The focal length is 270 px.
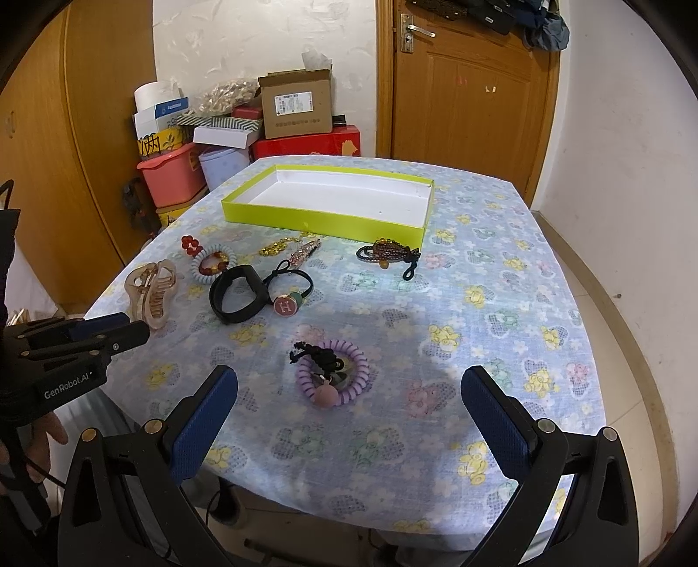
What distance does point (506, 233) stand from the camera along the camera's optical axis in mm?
323

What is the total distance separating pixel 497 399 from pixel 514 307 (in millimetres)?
191

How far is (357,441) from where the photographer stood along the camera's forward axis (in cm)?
15.3

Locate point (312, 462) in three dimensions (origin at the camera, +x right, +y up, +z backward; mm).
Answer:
(-22, -106, -142)

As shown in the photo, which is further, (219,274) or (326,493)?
(219,274)

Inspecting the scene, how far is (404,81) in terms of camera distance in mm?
791

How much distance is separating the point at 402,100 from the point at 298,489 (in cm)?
117.0

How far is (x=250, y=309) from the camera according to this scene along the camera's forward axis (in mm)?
222

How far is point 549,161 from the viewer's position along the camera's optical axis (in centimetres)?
100.6

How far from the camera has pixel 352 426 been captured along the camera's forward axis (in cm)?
16.1

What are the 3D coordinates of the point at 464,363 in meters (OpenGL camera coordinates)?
(0.092, -0.056, -0.191)

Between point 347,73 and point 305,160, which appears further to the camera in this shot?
point 347,73

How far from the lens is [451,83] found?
0.782 m

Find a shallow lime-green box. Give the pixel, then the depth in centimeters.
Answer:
[325,218], 30.1 centimeters

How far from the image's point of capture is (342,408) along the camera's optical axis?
171 mm

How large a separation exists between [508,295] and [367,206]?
22.2cm

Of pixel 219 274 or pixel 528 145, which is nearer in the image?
pixel 219 274

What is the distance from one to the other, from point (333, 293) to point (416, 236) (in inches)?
4.29
